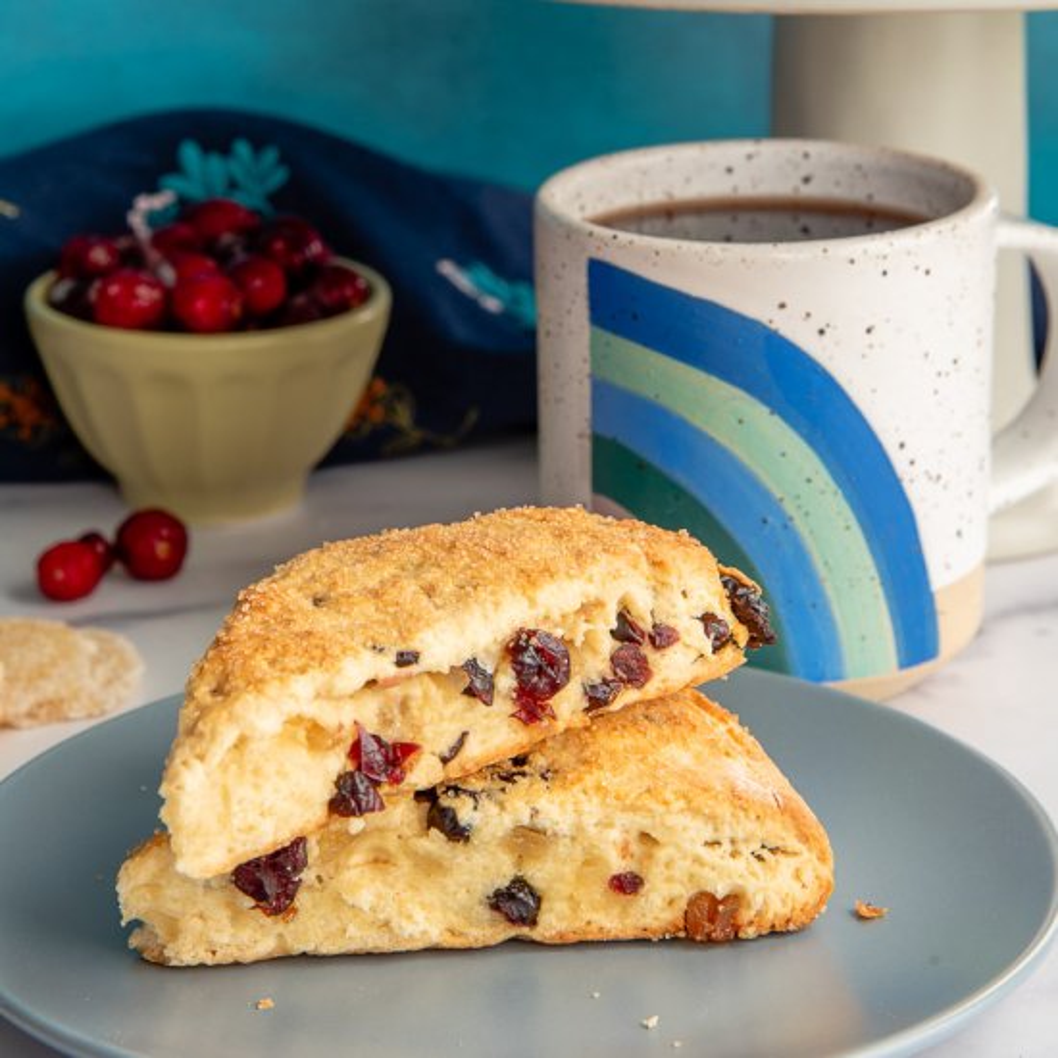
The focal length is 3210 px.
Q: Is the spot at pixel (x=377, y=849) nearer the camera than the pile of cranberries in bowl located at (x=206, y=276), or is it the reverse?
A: the spot at pixel (x=377, y=849)
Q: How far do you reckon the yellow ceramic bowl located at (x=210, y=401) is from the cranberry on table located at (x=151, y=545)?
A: 0.04m
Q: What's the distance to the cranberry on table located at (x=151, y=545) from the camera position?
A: 0.75m
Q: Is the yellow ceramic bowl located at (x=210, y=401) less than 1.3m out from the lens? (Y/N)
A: Y
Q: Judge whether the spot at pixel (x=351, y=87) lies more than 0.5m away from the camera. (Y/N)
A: Y
